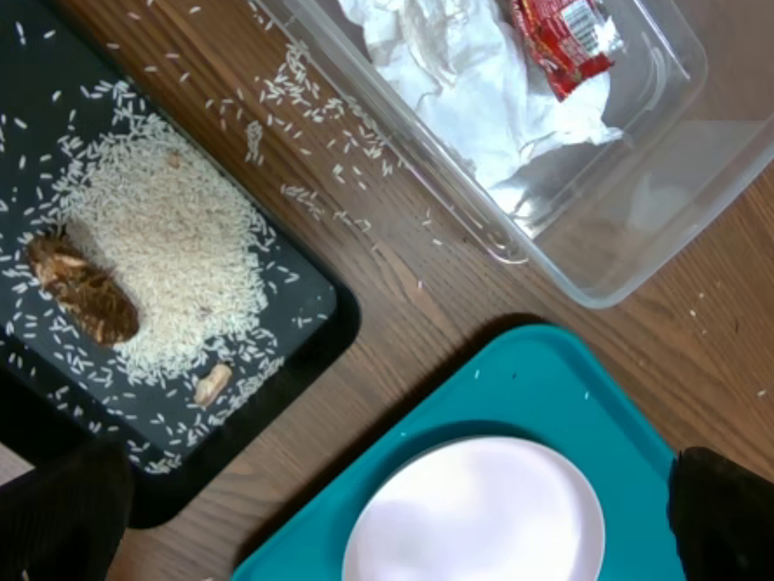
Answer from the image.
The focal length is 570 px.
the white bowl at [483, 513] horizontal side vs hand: right
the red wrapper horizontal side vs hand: right
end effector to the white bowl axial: 208 mm
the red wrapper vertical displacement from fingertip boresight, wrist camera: 58 mm up
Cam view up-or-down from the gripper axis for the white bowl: down
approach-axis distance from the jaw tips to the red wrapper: 272 mm
